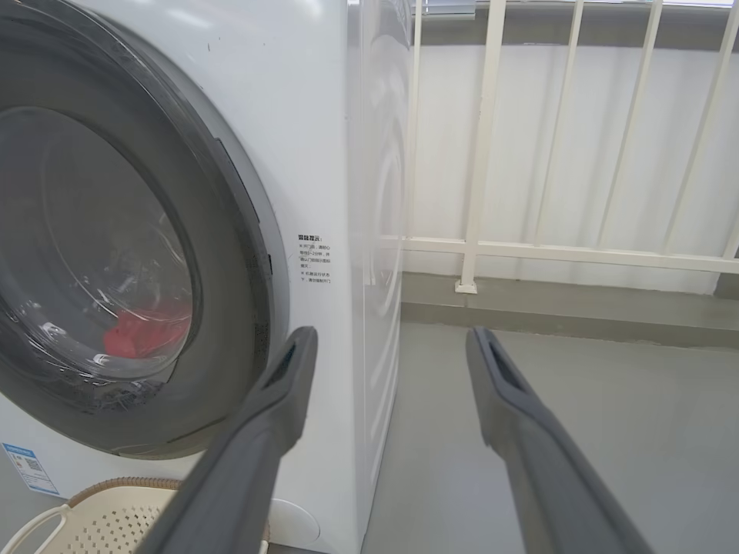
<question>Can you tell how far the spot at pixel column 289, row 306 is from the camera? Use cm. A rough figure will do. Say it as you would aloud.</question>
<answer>thirty-seven centimetres</answer>
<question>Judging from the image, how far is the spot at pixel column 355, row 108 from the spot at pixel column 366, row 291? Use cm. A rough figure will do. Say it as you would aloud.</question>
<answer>nineteen centimetres</answer>
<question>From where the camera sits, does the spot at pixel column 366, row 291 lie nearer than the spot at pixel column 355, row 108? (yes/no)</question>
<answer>no</answer>
